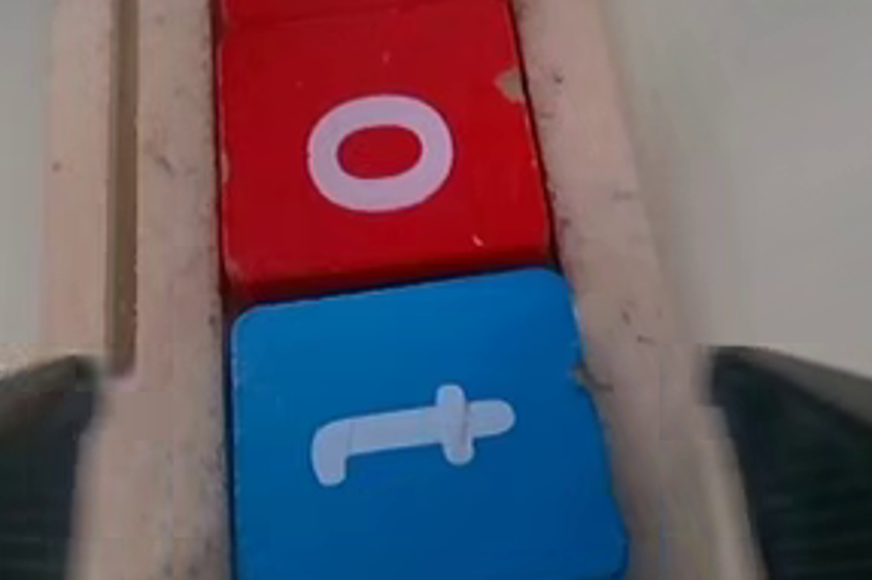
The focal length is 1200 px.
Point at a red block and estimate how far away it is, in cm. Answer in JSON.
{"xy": [378, 144], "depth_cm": 11.5}
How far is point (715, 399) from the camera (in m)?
0.097
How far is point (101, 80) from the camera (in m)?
0.130
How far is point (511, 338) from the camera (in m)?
0.102
